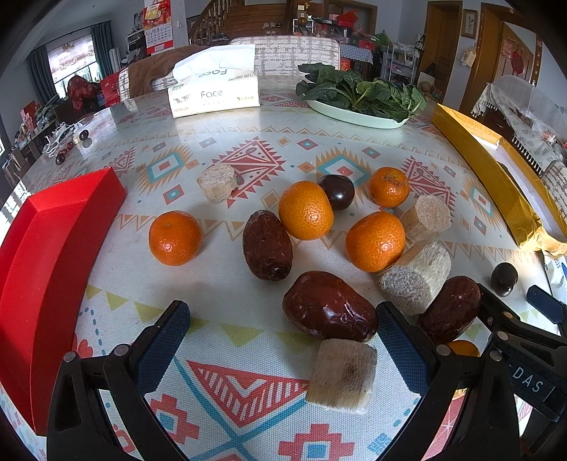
What's the depth of the point at column 451, row 201 in this frame?
17.0 centimeters
depth of the point at column 451, row 267
12.7 centimeters
How far is the point at column 355, row 279 from me, looking through this camera?
12.5 centimeters
what depth is the point at column 319, row 322 at
8.7 centimeters
How far is the point at column 403, row 237 to the point at column 319, row 322?
6.6 centimeters
